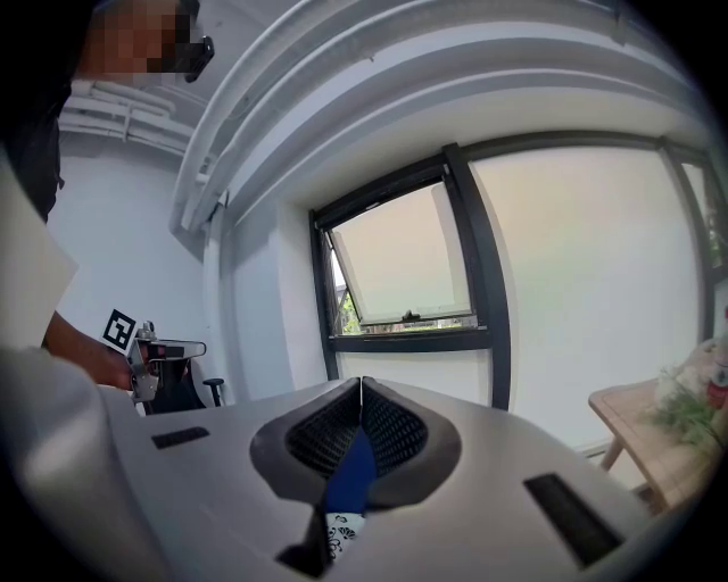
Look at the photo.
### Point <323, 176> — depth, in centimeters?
Approximately 74.8cm.

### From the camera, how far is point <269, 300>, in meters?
Looks like 0.837m.

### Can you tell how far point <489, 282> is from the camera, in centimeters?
55.7cm from the camera.

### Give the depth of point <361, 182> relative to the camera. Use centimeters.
82.8cm or so.

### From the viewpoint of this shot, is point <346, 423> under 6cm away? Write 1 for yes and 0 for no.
0

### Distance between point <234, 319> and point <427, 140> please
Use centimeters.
Approximately 156.2cm.

